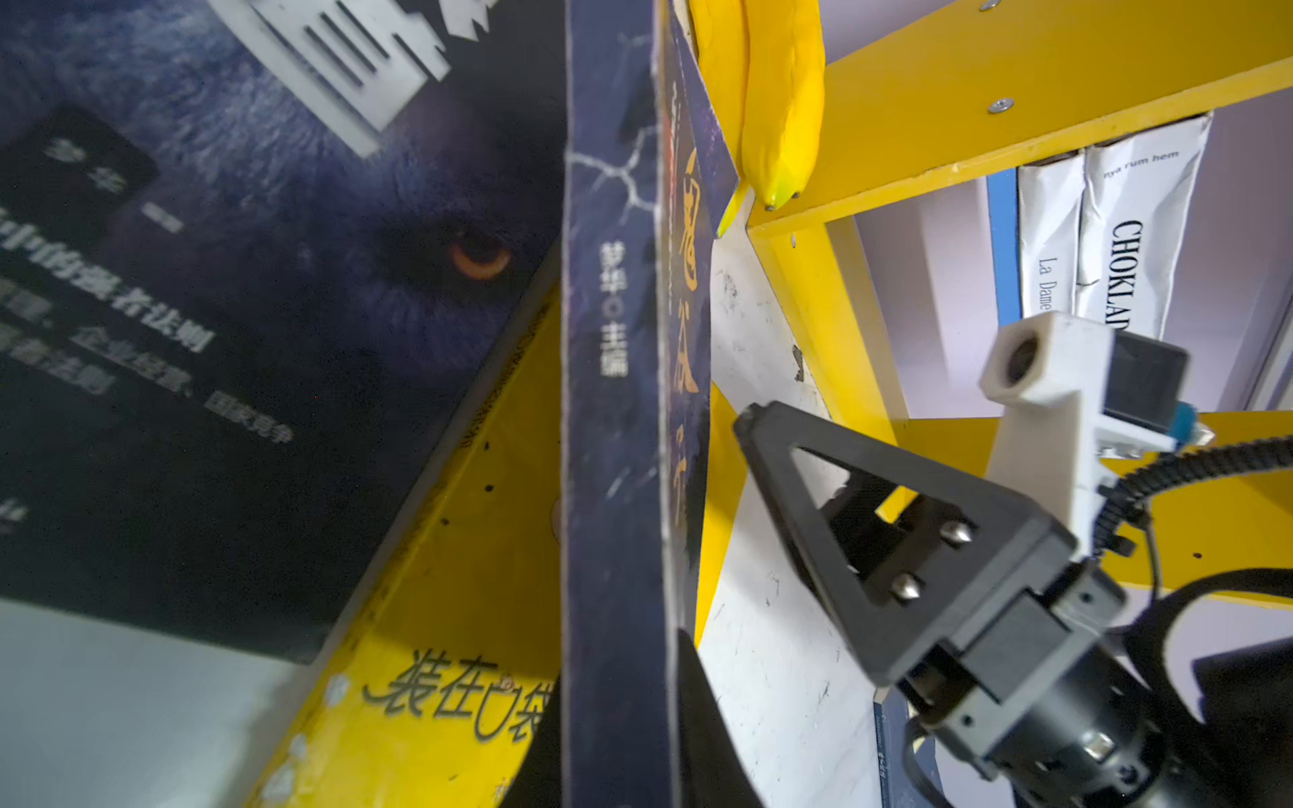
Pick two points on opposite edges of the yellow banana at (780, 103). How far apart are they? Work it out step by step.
Physical span ~ 3.8 cm
Endpoints: (745, 103), (824, 105)
Apparent span = sqrt((824 - 745)**2 + (105 - 103)**2) = 79 px
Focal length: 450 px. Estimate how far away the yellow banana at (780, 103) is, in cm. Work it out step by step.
Depth = focal length * physical span / apparent span = 450 * 3.8 / 79 = 21.6 cm
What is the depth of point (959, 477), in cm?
13.4
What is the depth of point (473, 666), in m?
0.129
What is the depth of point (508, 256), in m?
0.138
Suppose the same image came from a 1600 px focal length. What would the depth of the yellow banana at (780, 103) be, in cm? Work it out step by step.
Depth = focal length * physical span / apparent span = 1600 * 3.8 / 79 = 77.0 cm
